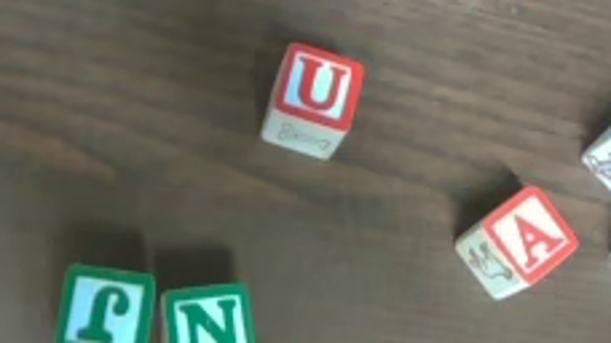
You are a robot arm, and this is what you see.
Input: how wide would u say the red-lettered cube located at [521, 239] is
Output: approximately 3.9 cm
Input: Give me the range from the camera to the red-lettered cube located at [521, 239].
Output: approximately 33.1 cm
